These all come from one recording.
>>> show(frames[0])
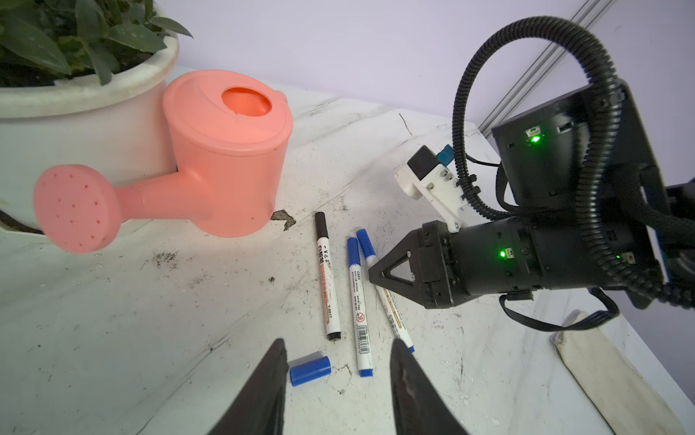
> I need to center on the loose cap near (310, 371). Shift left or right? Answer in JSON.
{"answer": "left"}
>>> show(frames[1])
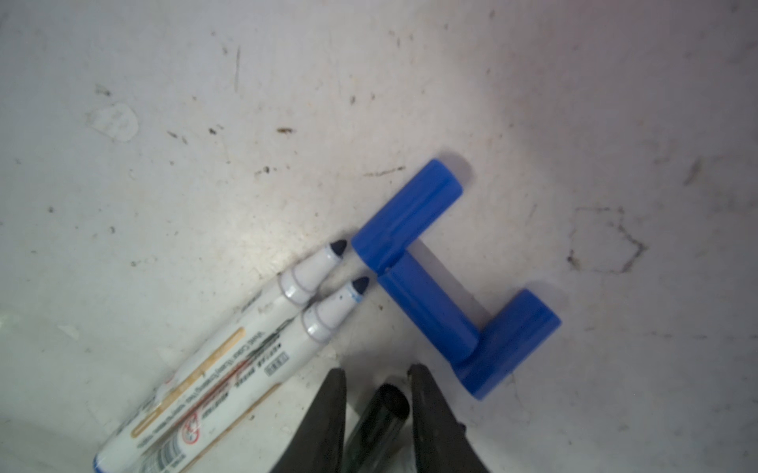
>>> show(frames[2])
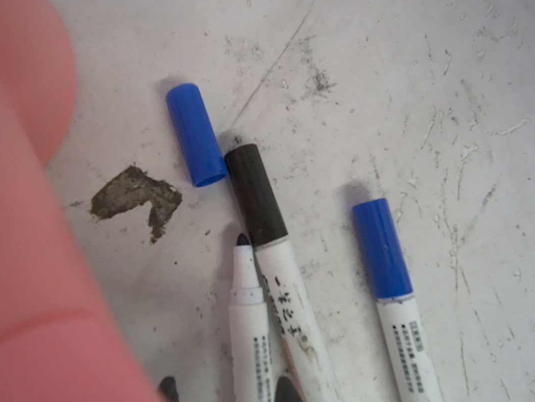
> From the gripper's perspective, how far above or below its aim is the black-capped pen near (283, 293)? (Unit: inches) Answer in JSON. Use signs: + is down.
{"down_in": -0.4}
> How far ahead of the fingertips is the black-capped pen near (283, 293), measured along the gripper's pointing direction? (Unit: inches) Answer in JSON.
{"answer_in": 1.2}
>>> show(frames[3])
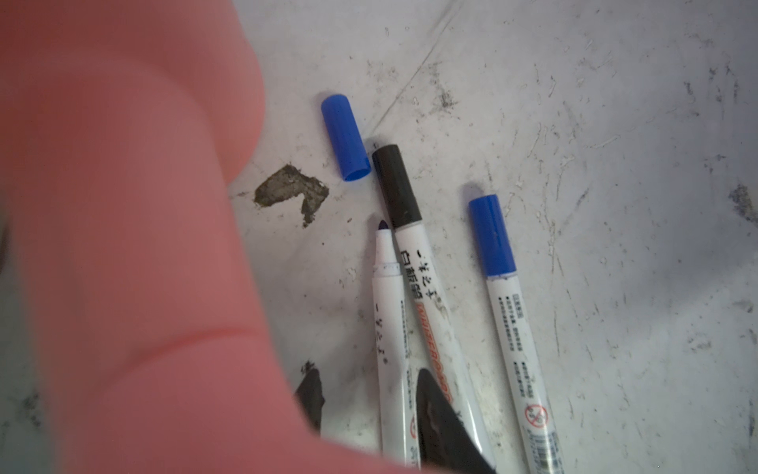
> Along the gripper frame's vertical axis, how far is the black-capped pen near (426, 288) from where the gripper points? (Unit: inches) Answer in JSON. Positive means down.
{"down_in": -0.7}
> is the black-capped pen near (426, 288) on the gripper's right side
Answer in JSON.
{"answer": true}
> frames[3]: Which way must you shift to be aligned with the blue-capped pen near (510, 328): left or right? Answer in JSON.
{"answer": "right"}
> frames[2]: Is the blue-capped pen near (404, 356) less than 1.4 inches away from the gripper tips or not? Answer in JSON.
{"answer": false}
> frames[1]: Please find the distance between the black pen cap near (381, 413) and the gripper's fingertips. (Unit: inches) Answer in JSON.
{"answer_in": 0.4}
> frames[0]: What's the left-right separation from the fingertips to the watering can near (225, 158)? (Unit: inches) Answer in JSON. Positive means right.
{"right_in": -3.2}
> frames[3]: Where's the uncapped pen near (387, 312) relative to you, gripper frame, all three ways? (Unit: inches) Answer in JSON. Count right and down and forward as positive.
{"right_in": 0.3, "down_in": -0.4, "forward_in": 1.0}
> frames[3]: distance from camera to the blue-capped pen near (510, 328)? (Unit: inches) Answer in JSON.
{"answer_in": 4.5}
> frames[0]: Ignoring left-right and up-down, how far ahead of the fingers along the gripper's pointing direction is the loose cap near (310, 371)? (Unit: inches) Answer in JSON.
{"answer_in": 2.8}
